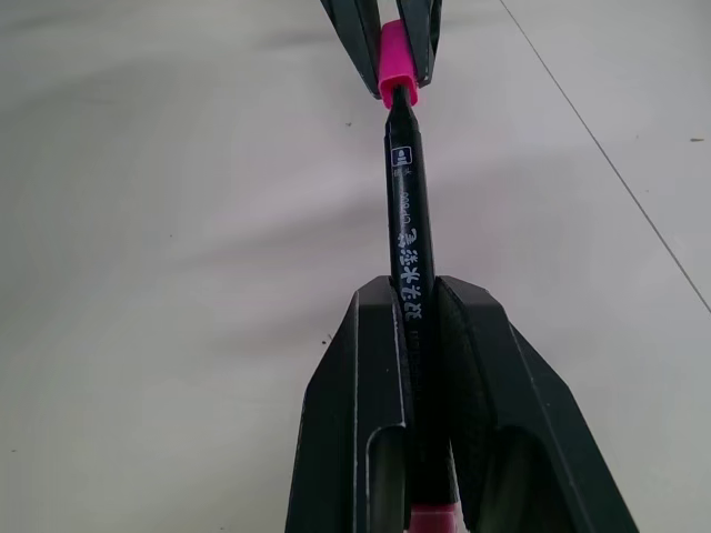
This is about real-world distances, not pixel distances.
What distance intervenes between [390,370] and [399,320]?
1.6 cm

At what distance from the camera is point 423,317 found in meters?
0.088

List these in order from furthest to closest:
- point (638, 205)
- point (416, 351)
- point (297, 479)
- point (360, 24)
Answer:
1. point (638, 205)
2. point (360, 24)
3. point (416, 351)
4. point (297, 479)

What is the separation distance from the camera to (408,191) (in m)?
0.103

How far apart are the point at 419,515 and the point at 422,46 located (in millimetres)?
123

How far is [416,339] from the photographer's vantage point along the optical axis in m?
0.086

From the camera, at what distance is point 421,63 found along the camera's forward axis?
0.133 meters

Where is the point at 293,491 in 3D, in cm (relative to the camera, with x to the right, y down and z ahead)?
(-0.7, 2.8, 5.4)

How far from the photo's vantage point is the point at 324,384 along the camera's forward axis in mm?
65

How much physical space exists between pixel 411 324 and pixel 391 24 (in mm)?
103

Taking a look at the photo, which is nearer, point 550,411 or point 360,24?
point 550,411

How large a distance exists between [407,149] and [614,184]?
9.67 inches

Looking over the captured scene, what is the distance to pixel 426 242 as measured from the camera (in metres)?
0.097

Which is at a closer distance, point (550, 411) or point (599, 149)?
point (550, 411)

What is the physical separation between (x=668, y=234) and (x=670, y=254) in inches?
0.60

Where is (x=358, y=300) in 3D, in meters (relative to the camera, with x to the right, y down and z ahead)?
(0.002, 0.006, 0.082)

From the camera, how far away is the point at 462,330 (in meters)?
0.070

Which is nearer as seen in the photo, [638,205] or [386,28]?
[386,28]

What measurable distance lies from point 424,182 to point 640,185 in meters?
0.263

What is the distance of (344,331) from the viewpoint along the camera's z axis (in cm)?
7.5

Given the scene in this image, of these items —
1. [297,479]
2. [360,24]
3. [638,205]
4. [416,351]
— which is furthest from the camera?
[638,205]

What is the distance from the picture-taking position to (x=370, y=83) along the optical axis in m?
0.138

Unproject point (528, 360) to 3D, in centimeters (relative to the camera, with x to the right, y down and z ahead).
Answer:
(2.6, 1.4, 6.5)
